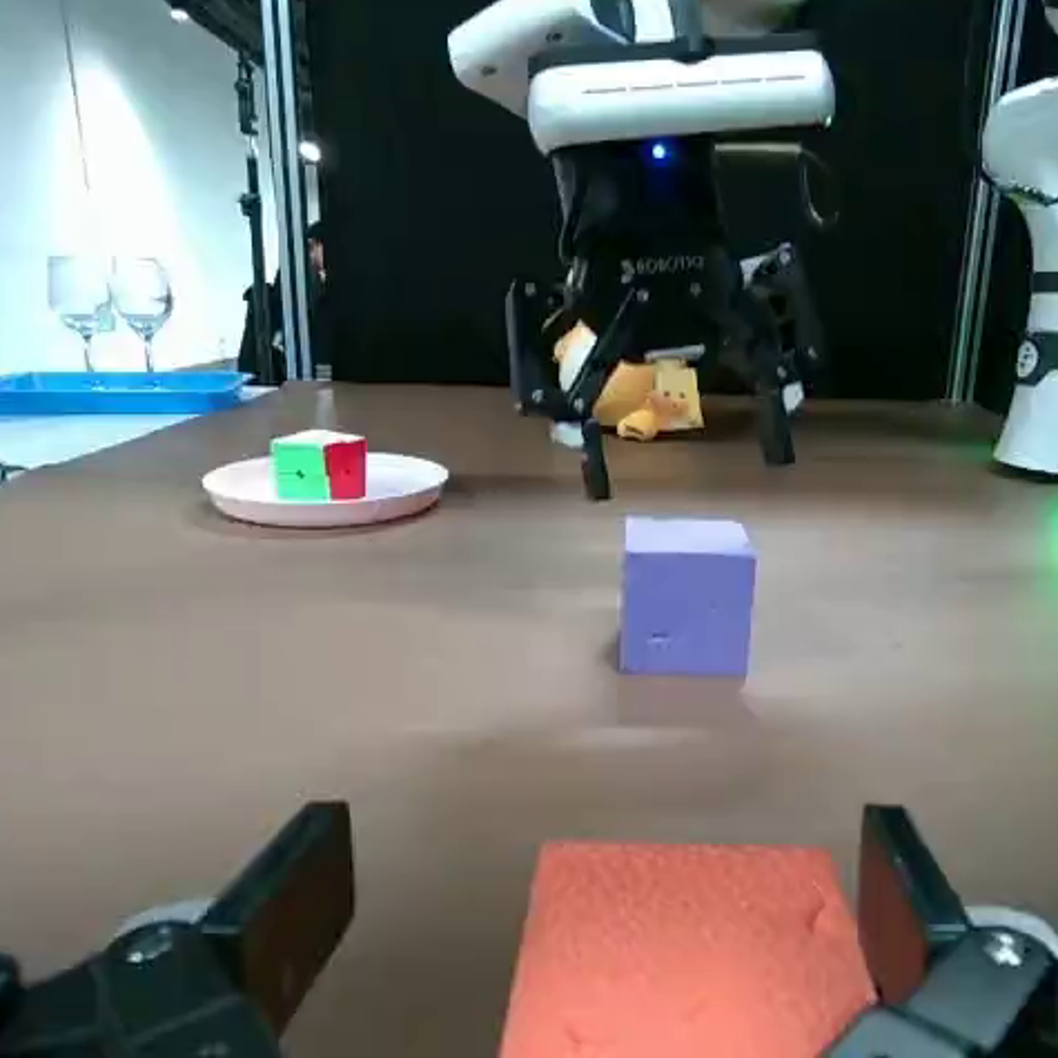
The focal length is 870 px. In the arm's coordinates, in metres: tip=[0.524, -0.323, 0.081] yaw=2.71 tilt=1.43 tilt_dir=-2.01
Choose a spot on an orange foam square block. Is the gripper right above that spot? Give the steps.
Orange foam square block: at (687, 954)
Where the gripper would land: (610, 908)
Gap right in the image: about 0.014 m
Gap up in the image: about -0.011 m
Image right, in the arm's axes = (cos(yaw), sin(yaw)) = (cos(2.71), sin(2.71)) = (-0.908, 0.418)
Image up, in the arm's axes = (-sin(yaw), cos(yaw)) = (-0.418, -0.908)
Move = gap right * image right + gap up * image up = 0.014 * (-0.908, 0.418) + (-0.011) * (-0.418, -0.908) = (-0.008, 0.016) m
Target = tip + move = (0.524, -0.323) + (-0.008, 0.016) = (0.516, -0.307) m
Length of the move = sqrt((-0.008)^2 + 0.016^2) = 0.018 m
Lined up (within 0.02 m)? 0.018 < 0.02, so yes
